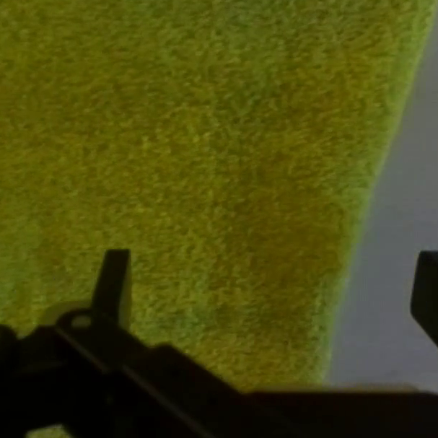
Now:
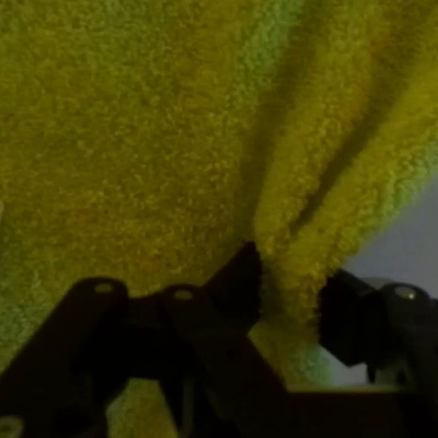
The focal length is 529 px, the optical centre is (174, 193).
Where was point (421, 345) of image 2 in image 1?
on the gripper
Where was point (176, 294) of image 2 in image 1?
on the gripper
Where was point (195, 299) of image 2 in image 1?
on the gripper
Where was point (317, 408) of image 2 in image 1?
on the gripper
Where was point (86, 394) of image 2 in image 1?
on the gripper
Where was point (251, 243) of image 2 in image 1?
moved
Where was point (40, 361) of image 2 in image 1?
on the gripper
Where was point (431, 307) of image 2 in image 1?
on the gripper
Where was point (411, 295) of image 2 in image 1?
on the gripper
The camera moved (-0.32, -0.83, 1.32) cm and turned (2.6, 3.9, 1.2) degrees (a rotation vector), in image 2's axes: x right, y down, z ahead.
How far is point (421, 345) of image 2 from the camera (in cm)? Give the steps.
In image 1: it moves with the camera, so can't triangulate
Estimated depth ≈ 9.8 cm
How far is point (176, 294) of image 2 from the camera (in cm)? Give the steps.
In image 1: it moves with the camera, so can't triangulate
Estimated depth ≈ 12.3 cm
